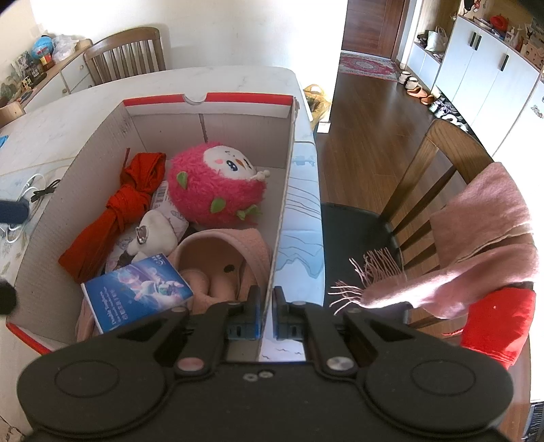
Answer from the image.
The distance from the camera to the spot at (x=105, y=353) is 53 mm.
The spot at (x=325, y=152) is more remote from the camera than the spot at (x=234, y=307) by 1299 mm.
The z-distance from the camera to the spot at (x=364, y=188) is 1261 mm.
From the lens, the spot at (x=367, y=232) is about 645 mm away.
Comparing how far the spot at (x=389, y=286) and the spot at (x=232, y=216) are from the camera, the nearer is the spot at (x=232, y=216).
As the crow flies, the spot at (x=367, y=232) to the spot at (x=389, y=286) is 169 mm.
